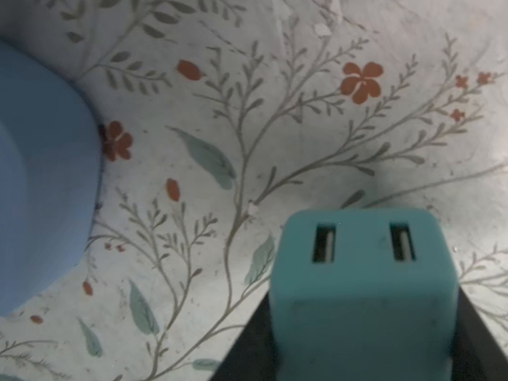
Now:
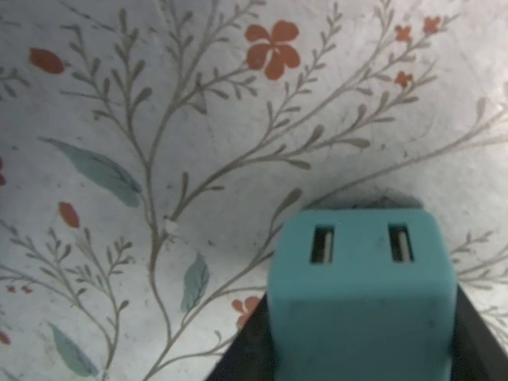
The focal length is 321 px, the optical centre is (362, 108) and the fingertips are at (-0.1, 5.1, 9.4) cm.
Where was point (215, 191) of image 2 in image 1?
[295, 184]
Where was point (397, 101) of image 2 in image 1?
[451, 131]
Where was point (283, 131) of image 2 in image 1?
[358, 143]
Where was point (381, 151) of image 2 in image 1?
[433, 168]
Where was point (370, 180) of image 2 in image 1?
[420, 190]
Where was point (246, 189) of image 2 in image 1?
[320, 185]
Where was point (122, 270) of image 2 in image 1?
[204, 241]
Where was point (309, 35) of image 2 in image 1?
[391, 75]
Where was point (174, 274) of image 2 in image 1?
[246, 250]
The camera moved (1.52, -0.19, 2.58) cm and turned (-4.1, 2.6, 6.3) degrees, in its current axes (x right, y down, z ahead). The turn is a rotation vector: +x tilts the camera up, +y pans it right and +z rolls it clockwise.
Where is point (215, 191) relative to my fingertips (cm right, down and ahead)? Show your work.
Same point in image 1: (295, 184)
Lens distortion: small
Without the rotation = (295, 184) rotated by (4.1, -2.6, -6.3) degrees = (288, 168)
Shift in x = 288 - 215 = 73 px
Pixels from centre = 288 - 362 = -74 px
Depth = (focal length * move right - pixels from centre * move ahead) / shift = (321 * 1.52 - (-74) * 2.58) / 73 = (487.92 - (-190.92)) / 73 = 678.84 / 73 = 9.3 cm
Right of the camera ≈ -4.3 cm
Down from the camera ≈ 2.2 cm
From the fingertips = (right, down, depth) - fingertips = (-4.3, 2.2, 9.3) - (-0.1, 5.1, 9.4) = (-4.2, -2.9, -0.1) cm
Between the fingers? no
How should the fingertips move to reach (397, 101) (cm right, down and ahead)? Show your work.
Same point in image 1: (451, 131)
Lens distortion: small
Without the rotation = (451, 131) rotated by (4.1, -2.6, -6.3) degrees = (436, 99)
Shift in x = 436 - 397 = 39 px
Pixels from centre = 436 - 362 = 74 px
Depth = (focal length * move right - pixels from centre * move ahead) / shift = (321 * 1.52 - 74 * 2.58) / 39 = (487.92 - 190.92) / 39 = 297 / 39 = 7.6 cm
Right of the camera = (x - centre x) * depth / focal length = (397 - 362) * 7.6 / 321 = 0.8 cm
Down from the camera = (y - centre y) * depth / focal length = (101 - 108) * 7.6 / 321 = -0.2 cm
From the fingertips = (right, down, depth) - fingertips = (0.8, -0.2, 7.6) - (-0.1, 5.1, 9.4) = (0.9, -5.3, -1.8) cm
Between the fingers? no
